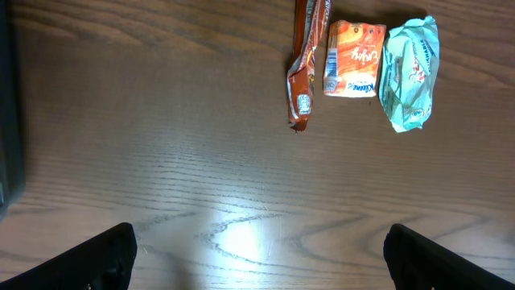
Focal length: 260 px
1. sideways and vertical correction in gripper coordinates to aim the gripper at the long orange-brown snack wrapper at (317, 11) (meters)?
The alignment correction needed for the long orange-brown snack wrapper at (317, 11) in the gripper frame is 0.054 meters right and 0.078 meters up.
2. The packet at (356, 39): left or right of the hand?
Easy: right.
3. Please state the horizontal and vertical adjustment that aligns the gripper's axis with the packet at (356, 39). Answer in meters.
To center the packet at (356, 39) on the tool axis, the gripper moves 0.096 meters right and 0.054 meters up.
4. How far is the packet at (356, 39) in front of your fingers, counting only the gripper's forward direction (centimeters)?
Around 20.6 centimeters forward.
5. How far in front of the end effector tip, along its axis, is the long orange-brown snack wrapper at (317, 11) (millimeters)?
Still 203 millimeters.
